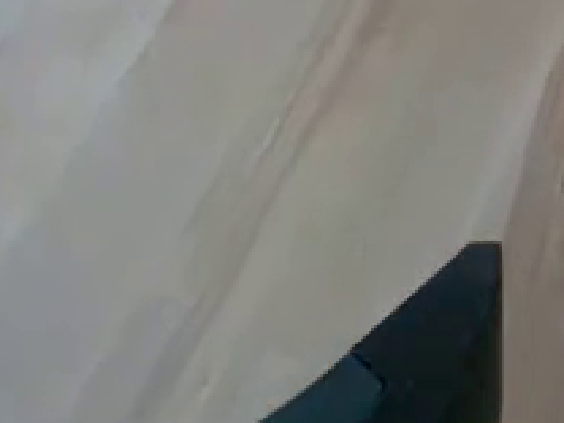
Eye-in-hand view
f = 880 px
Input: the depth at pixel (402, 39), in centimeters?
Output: 32
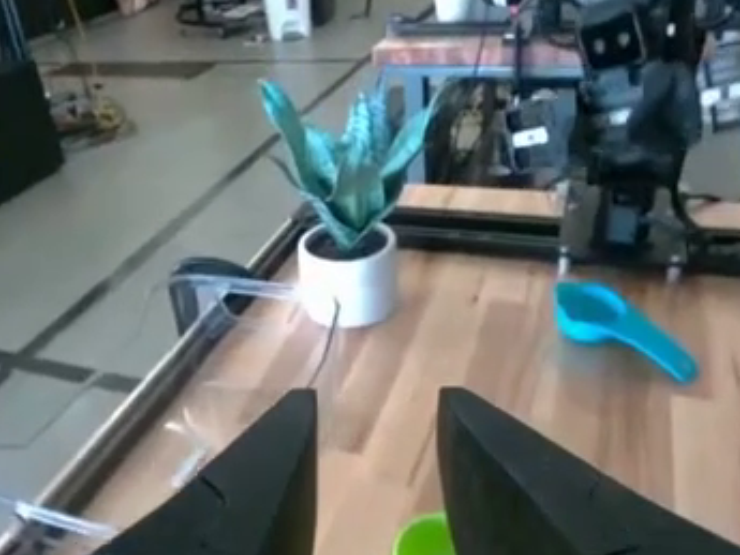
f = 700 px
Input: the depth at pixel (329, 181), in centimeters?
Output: 62
